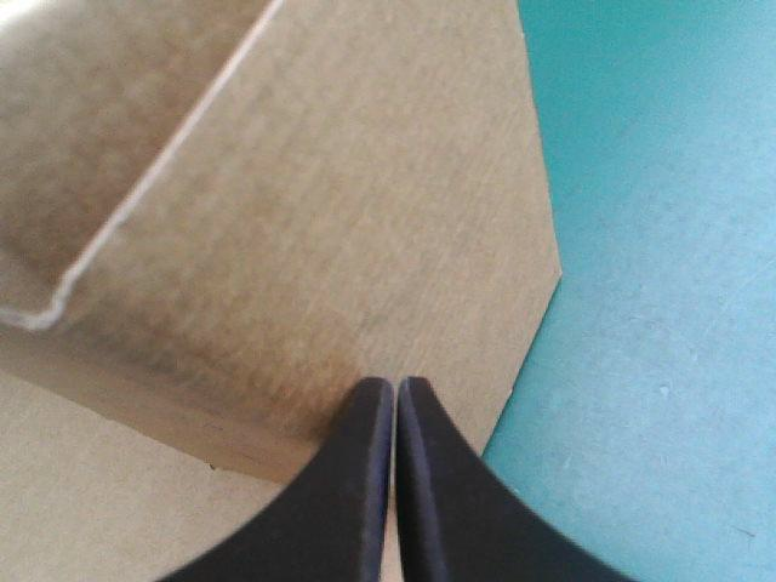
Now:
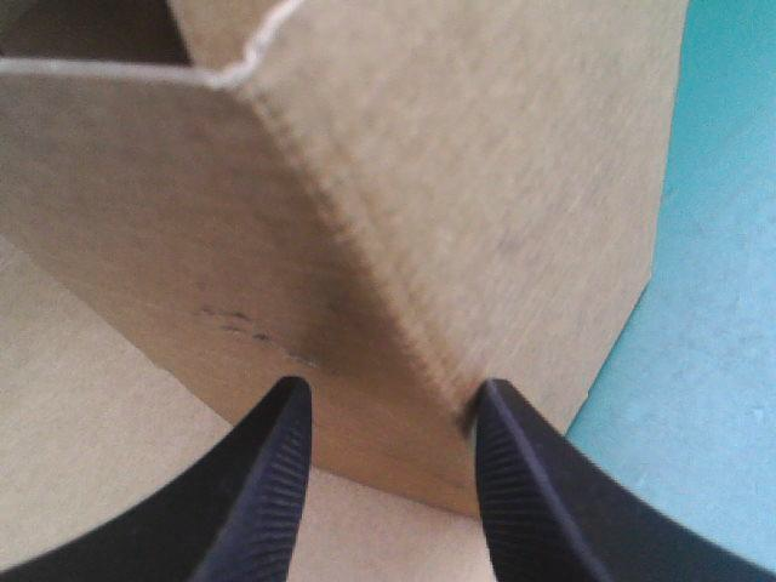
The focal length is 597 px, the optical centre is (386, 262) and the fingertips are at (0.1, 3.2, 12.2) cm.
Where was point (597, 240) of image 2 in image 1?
[481, 275]
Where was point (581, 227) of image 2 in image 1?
[458, 273]
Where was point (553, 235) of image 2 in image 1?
[425, 293]
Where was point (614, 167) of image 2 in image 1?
[482, 216]
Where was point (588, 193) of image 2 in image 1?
[458, 246]
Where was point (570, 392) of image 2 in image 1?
[488, 396]
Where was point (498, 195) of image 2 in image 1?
[347, 293]
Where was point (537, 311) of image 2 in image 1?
[426, 353]
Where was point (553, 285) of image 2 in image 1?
[438, 327]
